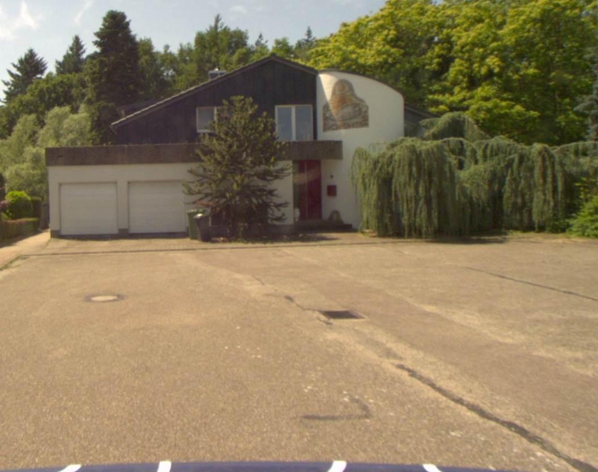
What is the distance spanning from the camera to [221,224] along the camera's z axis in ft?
66.3

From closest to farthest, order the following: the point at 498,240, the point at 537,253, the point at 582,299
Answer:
the point at 582,299 → the point at 537,253 → the point at 498,240

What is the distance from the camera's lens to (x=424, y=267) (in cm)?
1262

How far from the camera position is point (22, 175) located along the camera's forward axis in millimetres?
52401

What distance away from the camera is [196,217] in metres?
18.0

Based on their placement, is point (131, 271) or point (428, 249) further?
point (428, 249)

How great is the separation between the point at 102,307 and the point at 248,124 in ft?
37.4

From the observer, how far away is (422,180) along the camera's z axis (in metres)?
17.2

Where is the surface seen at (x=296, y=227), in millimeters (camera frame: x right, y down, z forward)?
(-351, -365, 21067)

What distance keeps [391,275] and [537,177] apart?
10325 millimetres

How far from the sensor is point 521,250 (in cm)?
1563

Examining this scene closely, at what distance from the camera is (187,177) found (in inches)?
778

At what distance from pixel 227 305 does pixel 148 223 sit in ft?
40.9

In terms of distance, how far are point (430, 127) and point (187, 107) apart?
9937 millimetres

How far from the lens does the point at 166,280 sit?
10.5 m

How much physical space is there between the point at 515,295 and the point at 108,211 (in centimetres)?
1462

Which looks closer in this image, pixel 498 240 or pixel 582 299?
pixel 582 299

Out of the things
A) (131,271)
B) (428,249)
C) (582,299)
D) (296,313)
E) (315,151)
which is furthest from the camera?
(315,151)

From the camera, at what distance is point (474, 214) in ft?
61.9

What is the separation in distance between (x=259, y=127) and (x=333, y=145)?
3398mm

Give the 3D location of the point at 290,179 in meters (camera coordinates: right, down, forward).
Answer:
(-0.53, -2.24, 20.77)

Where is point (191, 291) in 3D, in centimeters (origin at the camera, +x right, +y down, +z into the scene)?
(-205, 103, 943)

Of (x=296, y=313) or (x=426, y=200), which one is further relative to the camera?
(x=426, y=200)
